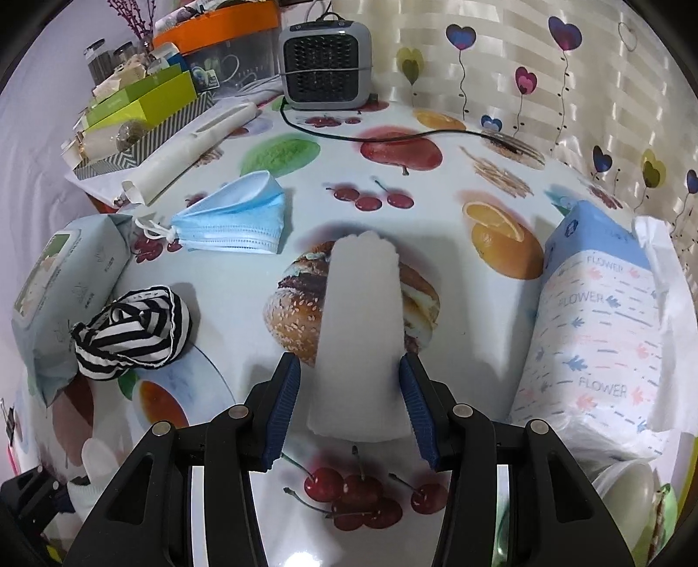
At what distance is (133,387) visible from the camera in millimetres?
124

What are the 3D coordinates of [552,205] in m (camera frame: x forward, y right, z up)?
(0.195, 0.200, 0.085)

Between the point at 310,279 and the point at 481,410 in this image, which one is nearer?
the point at 481,410

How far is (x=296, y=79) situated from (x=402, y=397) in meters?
0.359

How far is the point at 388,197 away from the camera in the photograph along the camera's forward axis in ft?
0.641

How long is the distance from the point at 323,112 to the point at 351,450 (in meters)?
0.367

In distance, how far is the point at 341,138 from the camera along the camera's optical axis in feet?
0.819

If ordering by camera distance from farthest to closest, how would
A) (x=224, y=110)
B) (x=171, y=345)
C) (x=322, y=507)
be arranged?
1. (x=224, y=110)
2. (x=171, y=345)
3. (x=322, y=507)

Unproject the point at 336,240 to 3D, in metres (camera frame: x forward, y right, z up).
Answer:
(0.171, -0.007, 0.033)

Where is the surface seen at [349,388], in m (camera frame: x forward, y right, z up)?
(0.109, 0.001, -0.040)

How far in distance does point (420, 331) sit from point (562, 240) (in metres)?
0.107

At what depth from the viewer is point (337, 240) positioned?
0.565ft

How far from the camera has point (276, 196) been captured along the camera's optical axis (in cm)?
17.3

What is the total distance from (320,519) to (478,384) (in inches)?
4.10

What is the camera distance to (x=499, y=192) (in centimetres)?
20.1

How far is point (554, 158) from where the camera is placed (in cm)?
25.0

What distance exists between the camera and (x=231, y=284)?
16.0 cm

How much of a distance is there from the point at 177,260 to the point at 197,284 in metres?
0.036

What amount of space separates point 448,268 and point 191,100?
552 mm

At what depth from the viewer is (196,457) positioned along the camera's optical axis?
0.058m

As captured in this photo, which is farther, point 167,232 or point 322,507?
point 167,232

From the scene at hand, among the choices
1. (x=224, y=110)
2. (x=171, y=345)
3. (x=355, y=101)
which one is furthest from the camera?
(x=224, y=110)

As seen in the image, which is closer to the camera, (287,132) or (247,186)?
(247,186)

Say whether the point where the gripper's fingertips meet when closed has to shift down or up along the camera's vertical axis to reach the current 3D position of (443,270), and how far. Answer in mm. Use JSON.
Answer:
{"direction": "up", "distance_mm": 50}

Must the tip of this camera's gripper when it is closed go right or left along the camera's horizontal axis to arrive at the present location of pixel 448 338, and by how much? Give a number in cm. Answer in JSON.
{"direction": "right", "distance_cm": 5.3}

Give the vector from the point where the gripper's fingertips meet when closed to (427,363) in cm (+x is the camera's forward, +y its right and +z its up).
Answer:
(0.1, 4.0, 0.0)

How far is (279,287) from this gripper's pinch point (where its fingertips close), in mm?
64
